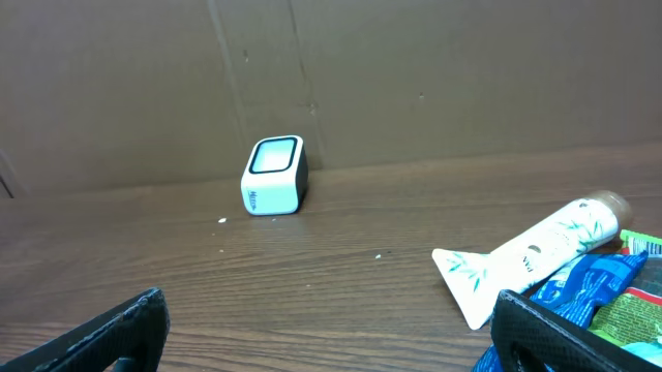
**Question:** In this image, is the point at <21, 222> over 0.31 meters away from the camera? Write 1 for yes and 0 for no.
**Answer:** 1

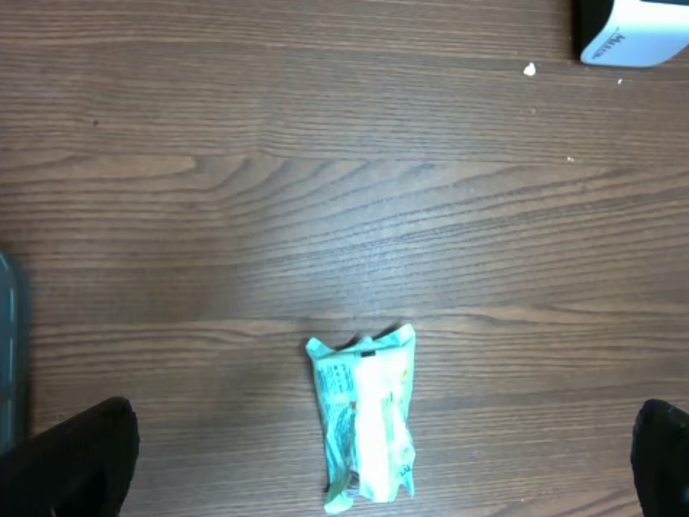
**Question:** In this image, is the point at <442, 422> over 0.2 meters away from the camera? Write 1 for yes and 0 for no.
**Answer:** 1

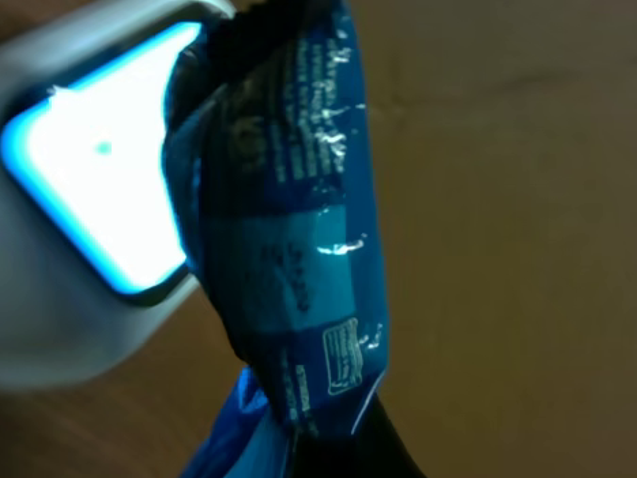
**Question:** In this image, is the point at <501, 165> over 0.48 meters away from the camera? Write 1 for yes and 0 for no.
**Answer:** 0

